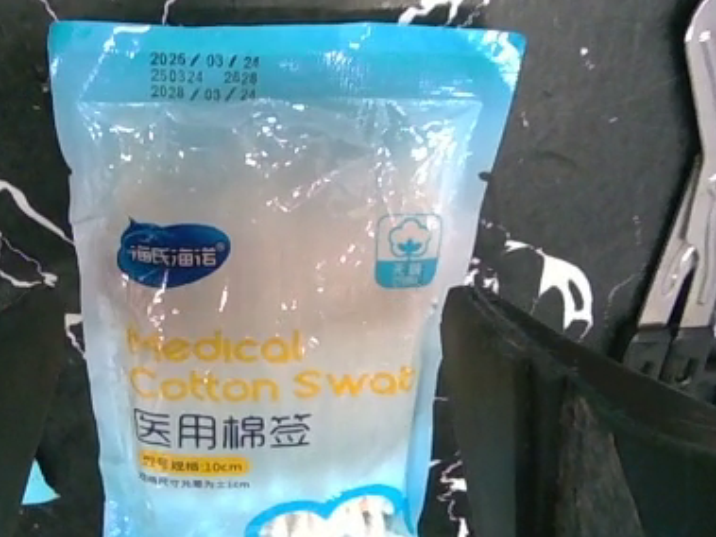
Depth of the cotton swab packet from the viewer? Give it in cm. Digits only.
16.3
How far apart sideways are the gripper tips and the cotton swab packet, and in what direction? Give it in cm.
0.6 right
